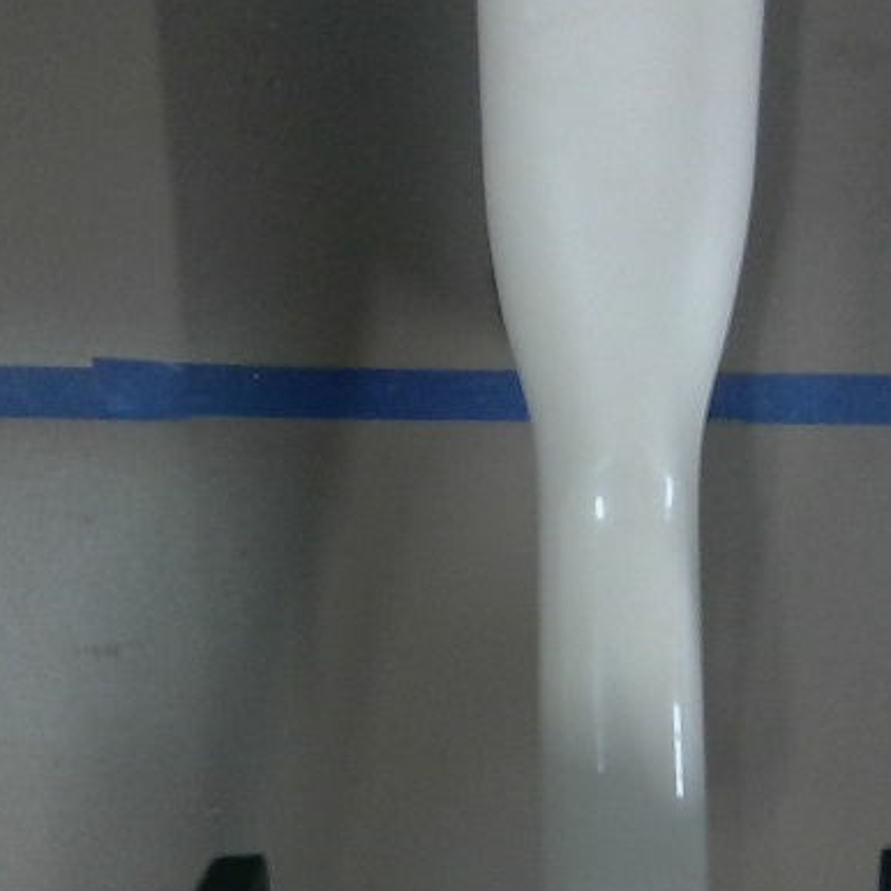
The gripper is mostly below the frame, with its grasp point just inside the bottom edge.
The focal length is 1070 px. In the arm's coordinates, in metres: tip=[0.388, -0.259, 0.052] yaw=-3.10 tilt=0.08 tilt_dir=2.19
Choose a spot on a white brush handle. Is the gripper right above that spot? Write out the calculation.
White brush handle: pixel (617, 45)
Going straight down, the gripper lands at: (571, 885)
Error right in the picture ≈ 0.008 m
Error up in the picture ≈ 0.118 m
Picture right, in the arm's axes = (cos(yaw), sin(yaw)) = (cos(-3.10), sin(-3.10)) = (-0.999, -0.042)
Picture up, in the arm's axes = (-sin(yaw), cos(yaw)) = (0.042, -0.999)
Move = error right × picture right + error up × picture up = 0.008 × (-0.999, -0.042) + 0.118 × (0.042, -0.999) = (-0.003, -0.118) m
Target = tip + move = (0.388, -0.259) + (-0.003, -0.118) = (0.385, -0.377) m
Length of the move = √((-0.003)² + (-0.118)²) = 0.118 m
Lined up (within 0.02 m)? 0.118 ≥ 0.02, so no
